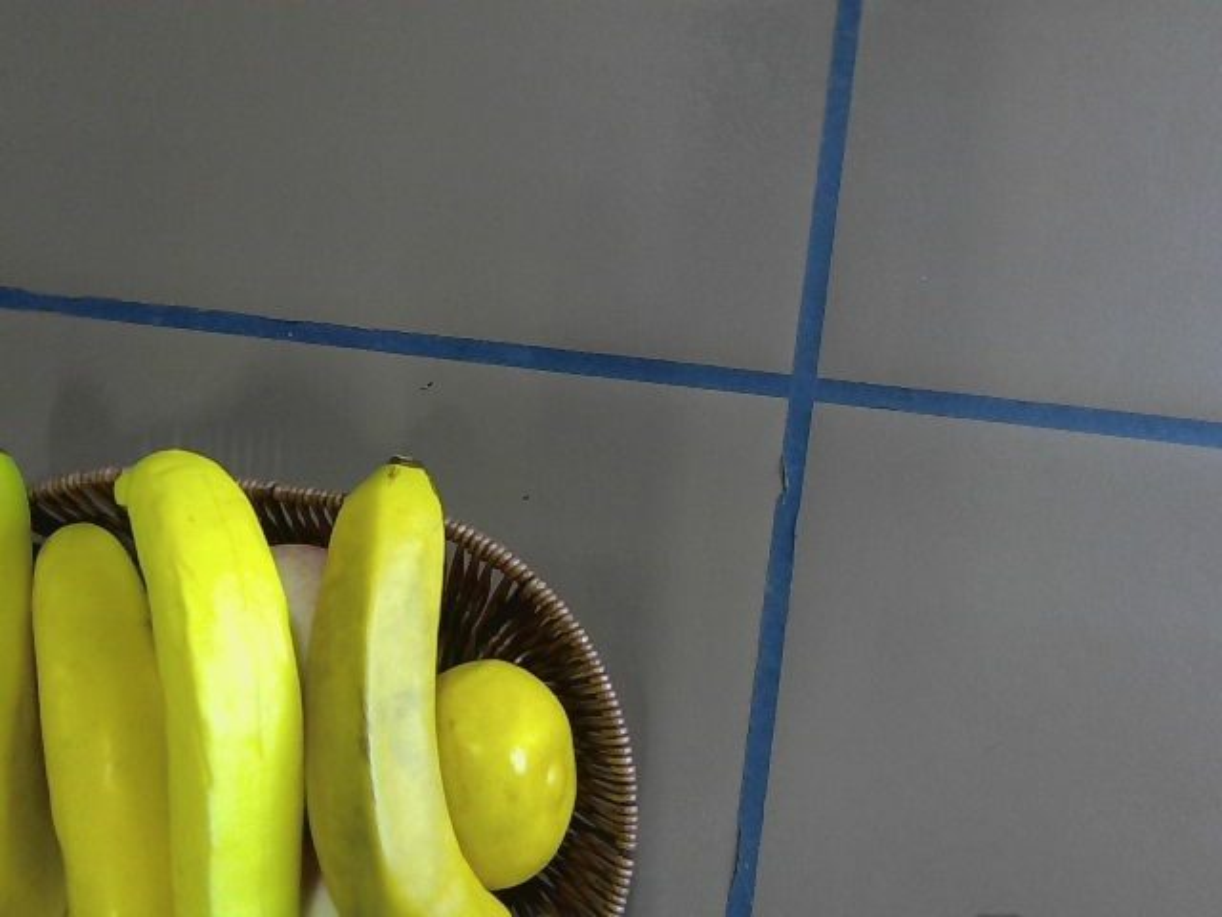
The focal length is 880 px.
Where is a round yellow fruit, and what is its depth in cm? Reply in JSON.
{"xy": [506, 765], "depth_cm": 29.4}
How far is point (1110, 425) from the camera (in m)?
0.356
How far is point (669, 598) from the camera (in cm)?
36.9
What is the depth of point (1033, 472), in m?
0.358
